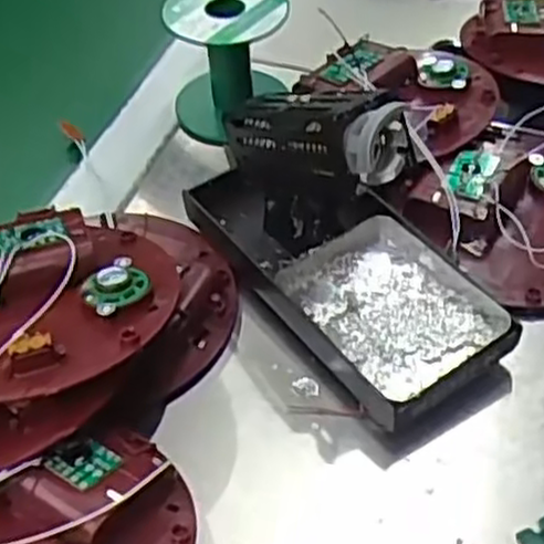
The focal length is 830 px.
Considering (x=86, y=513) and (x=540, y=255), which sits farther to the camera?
(x=540, y=255)

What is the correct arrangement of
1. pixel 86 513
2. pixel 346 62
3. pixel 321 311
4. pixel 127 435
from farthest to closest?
pixel 346 62 > pixel 321 311 > pixel 127 435 > pixel 86 513

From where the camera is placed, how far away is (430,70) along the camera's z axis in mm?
478

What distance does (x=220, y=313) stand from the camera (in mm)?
389

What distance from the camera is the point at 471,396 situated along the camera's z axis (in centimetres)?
36.1

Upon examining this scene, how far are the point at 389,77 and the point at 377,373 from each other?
0.631 ft

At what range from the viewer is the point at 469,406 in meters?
0.36

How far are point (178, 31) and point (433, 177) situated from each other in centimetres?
15.9

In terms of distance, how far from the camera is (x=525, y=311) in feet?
1.27

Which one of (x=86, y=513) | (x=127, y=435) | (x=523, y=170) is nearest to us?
(x=86, y=513)

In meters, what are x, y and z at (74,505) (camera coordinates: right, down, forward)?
(-0.071, 0.084, 0.296)

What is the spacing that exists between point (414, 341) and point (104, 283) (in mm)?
137

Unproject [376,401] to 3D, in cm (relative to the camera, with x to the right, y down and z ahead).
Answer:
(4.3, 5.3, 33.6)

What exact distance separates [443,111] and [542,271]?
0.343 ft

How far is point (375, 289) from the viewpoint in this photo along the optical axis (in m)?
0.39

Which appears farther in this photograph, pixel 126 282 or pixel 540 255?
pixel 540 255

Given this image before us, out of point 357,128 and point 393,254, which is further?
point 393,254

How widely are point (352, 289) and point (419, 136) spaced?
108mm

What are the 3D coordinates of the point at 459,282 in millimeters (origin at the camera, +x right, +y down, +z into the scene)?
(87, 5, 380)

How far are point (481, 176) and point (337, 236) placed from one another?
0.08 meters

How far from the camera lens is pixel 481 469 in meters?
0.34

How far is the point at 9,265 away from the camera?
0.35 meters

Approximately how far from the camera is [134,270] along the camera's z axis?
0.36 m
